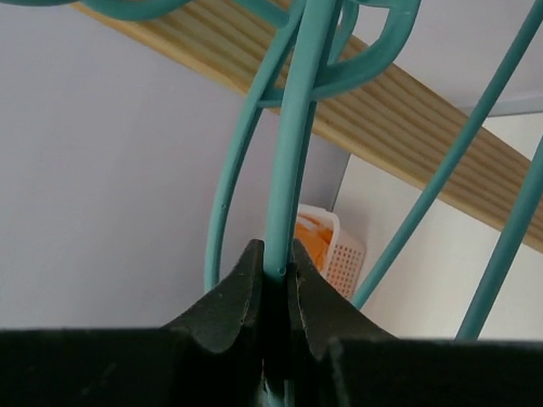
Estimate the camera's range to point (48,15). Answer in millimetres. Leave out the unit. 728
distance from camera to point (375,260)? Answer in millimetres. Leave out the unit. 772
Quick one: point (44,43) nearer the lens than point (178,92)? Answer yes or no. Yes
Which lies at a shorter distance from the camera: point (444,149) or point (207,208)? point (444,149)
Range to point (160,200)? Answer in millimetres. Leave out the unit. 851
